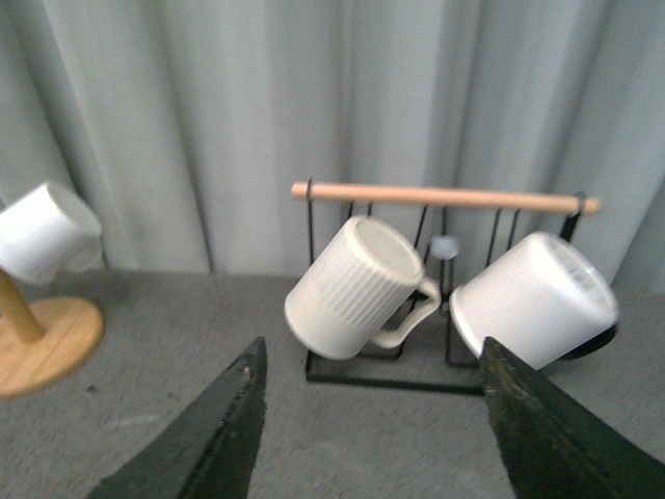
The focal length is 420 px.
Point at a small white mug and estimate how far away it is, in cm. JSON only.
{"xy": [368, 270], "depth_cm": 29.5}
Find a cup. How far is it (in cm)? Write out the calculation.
Location: (49, 229)
Endpoints: (20, 199), (64, 266)
Apparent size = √((64 − 20)² + (266 − 199)²) = 80 px
Actual size ≈ 6.7 cm
Depth = focal length × actual size ÷ apparent size = 420 × 6.7 ÷ 80 = 35.2 cm
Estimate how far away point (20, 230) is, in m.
0.348
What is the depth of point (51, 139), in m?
0.446
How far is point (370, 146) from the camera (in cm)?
45.1
